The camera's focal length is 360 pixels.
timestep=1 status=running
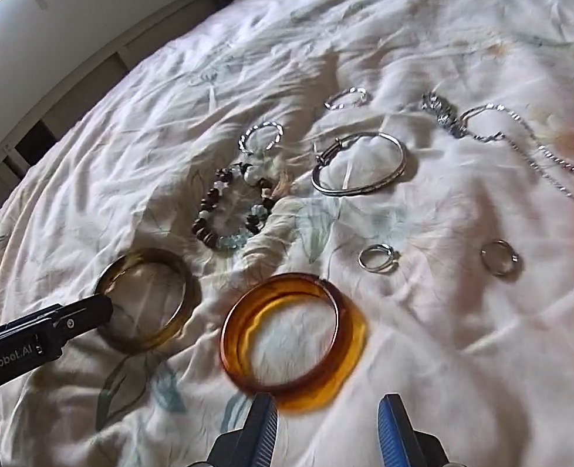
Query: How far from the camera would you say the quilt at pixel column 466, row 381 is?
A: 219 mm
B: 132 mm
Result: B
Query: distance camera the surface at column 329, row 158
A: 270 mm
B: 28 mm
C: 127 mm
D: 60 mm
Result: A
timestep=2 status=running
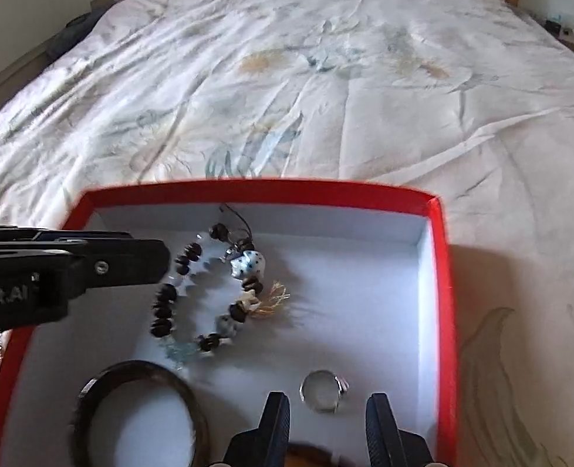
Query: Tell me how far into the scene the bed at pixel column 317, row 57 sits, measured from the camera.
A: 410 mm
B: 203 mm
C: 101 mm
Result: A
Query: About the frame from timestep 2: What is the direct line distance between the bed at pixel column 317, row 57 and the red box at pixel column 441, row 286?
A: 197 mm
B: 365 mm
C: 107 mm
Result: B
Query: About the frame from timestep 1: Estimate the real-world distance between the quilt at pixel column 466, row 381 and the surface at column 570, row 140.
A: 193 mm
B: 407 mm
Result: A
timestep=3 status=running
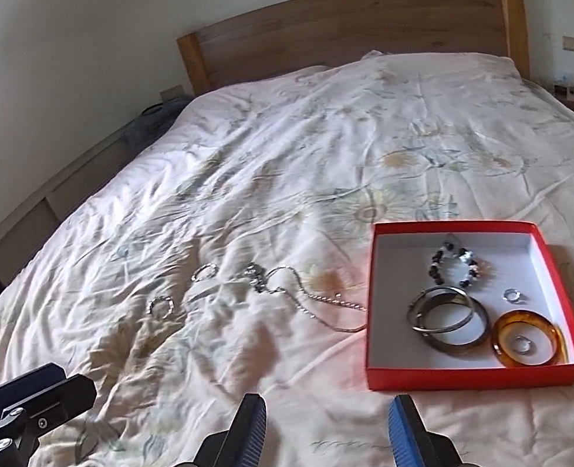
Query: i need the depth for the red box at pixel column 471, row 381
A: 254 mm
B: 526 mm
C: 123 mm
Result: A
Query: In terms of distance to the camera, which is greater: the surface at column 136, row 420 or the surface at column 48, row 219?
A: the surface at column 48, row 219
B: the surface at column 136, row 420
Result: A
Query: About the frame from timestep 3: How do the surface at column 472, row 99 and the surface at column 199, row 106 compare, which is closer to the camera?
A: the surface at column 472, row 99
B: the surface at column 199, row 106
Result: A
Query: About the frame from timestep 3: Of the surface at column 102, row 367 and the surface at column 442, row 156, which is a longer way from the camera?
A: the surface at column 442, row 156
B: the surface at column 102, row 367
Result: A
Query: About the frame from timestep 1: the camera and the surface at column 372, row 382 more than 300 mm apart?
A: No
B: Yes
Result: A
